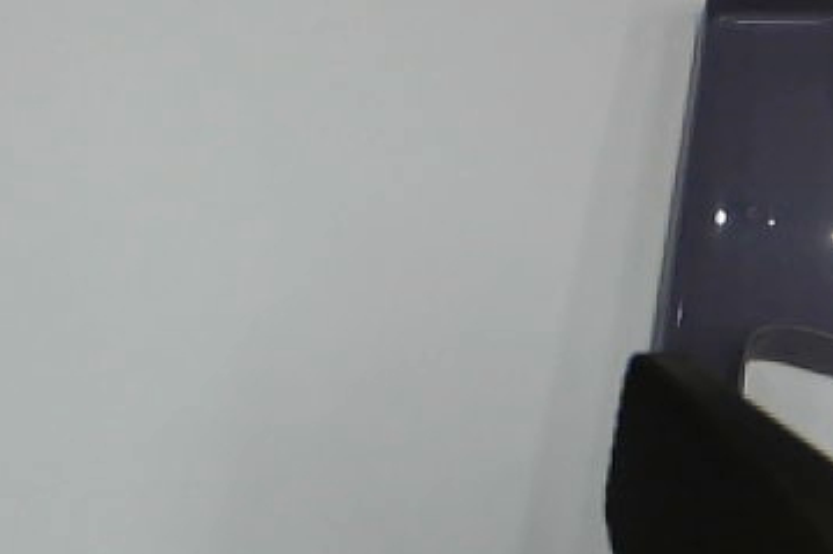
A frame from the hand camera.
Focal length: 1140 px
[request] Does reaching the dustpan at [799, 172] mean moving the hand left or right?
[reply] Looks like right.
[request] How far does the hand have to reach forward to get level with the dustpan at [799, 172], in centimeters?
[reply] About 31.6 cm along the axis.
